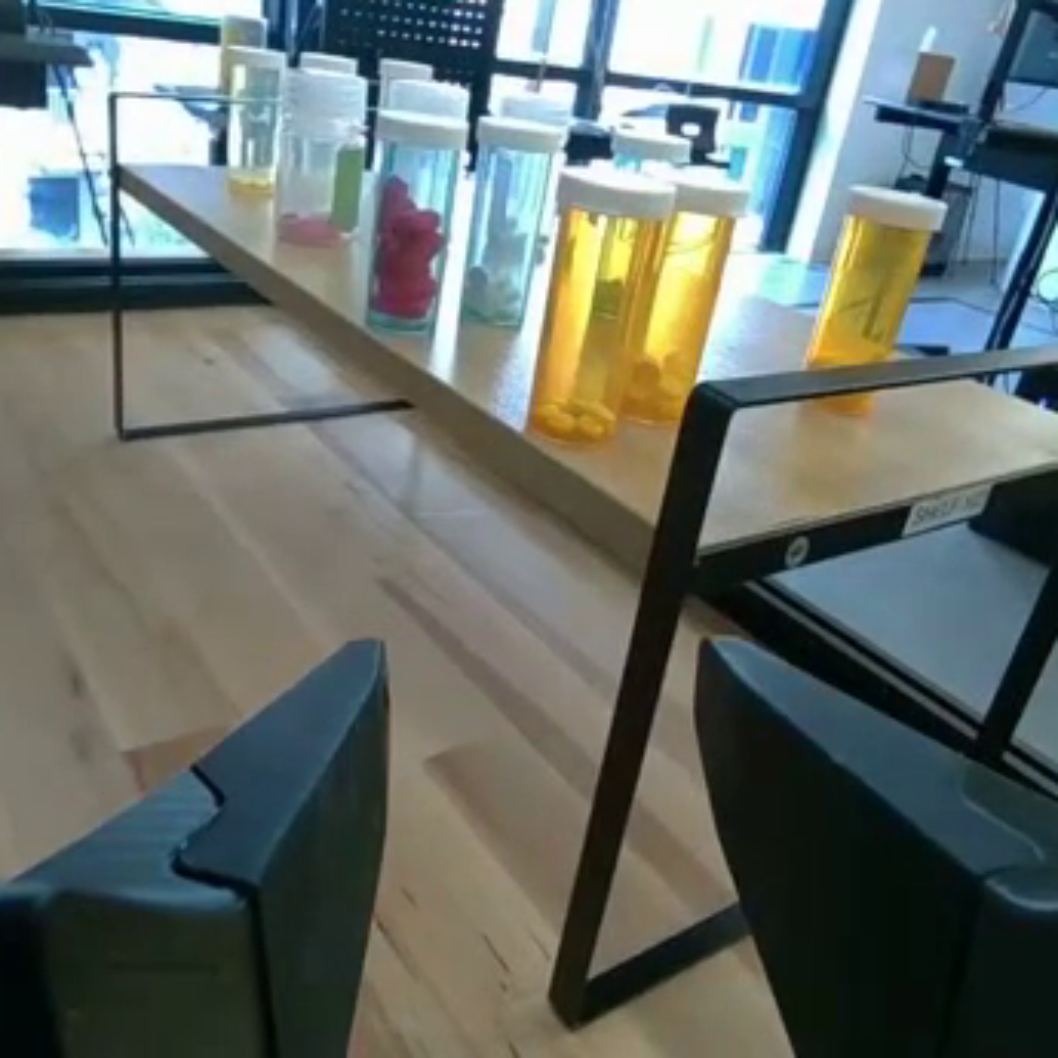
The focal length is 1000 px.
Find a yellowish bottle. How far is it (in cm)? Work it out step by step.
Position in the image: (617, 203)
Edge pixels: (583, 442), (618, 172)
Size in pixels = √((618 - 583)² + (442 - 172)²) = 272 px
Physical size ≈ 6.3 cm
Depth = focal length · physical size / size in pixels = 1000 · 6.3 / 272 = 23.2 cm
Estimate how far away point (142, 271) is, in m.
0.78
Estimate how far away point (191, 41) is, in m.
3.43
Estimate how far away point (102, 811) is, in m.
0.31
